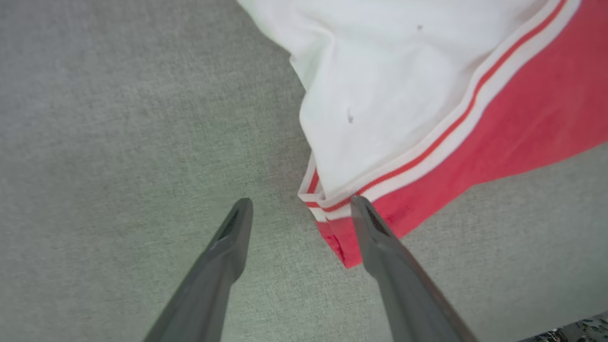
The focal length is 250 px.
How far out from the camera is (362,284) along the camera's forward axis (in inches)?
5.90

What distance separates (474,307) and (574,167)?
4.25 inches

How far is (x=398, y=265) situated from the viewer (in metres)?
0.069

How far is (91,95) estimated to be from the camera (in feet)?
0.412

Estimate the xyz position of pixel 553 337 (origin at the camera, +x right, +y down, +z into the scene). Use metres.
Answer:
(0.187, 0.125, 0.172)

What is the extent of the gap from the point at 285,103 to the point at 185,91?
5.2 cm

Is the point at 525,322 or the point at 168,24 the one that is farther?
the point at 525,322

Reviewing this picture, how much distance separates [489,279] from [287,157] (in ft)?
0.501

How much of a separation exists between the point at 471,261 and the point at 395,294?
119 mm

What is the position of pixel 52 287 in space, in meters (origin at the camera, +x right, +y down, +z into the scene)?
(-0.148, 0.069, 0.136)

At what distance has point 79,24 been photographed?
0.405 feet

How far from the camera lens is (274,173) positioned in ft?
0.431

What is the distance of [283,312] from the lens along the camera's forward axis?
15.0 centimetres

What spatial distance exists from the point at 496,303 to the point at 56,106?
0.965 ft

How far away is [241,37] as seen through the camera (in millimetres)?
124

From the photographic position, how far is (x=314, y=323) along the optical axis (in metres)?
0.155

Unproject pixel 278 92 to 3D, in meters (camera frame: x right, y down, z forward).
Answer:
(-0.013, -0.041, 0.126)

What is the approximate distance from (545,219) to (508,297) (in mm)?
59

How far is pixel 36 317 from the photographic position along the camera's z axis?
0.456 ft
